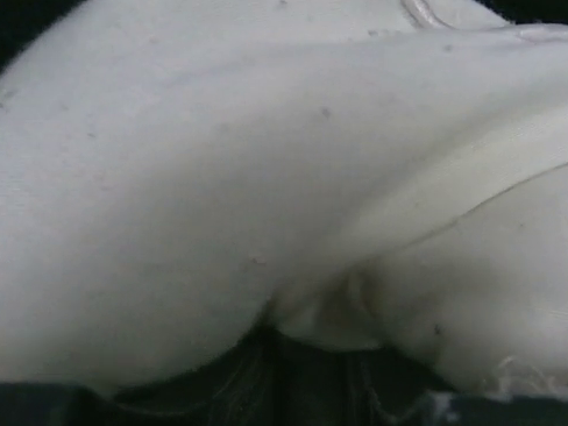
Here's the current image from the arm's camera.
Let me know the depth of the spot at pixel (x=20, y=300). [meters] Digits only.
0.098
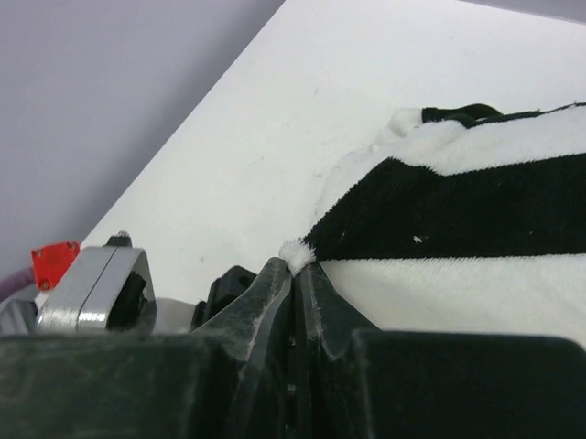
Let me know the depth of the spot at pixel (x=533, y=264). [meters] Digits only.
0.163
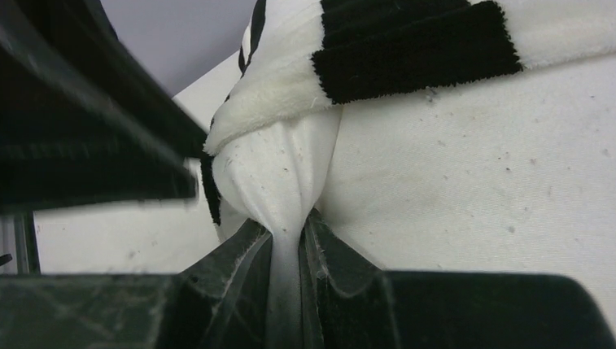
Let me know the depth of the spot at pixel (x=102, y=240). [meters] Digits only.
0.424
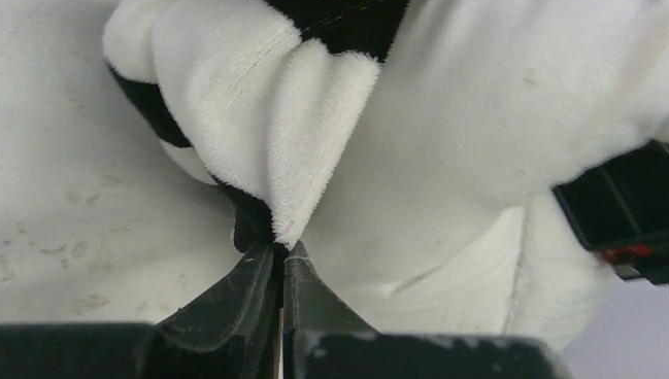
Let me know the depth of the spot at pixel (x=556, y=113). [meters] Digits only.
0.166
